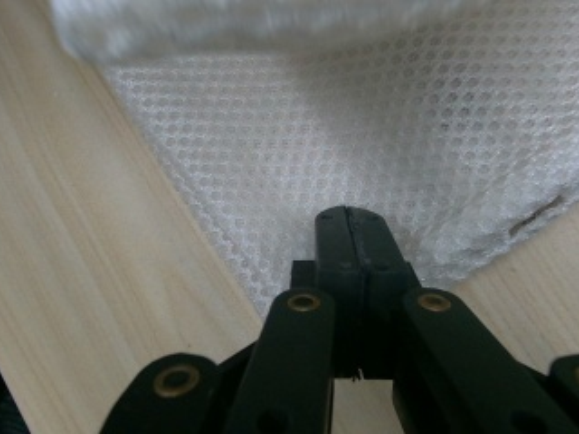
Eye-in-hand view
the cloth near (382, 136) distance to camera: 112mm
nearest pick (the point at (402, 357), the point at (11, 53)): the point at (402, 357)
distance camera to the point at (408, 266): 75mm
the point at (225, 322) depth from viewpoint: 118mm
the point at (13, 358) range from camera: 132mm
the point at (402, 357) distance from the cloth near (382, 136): 66mm
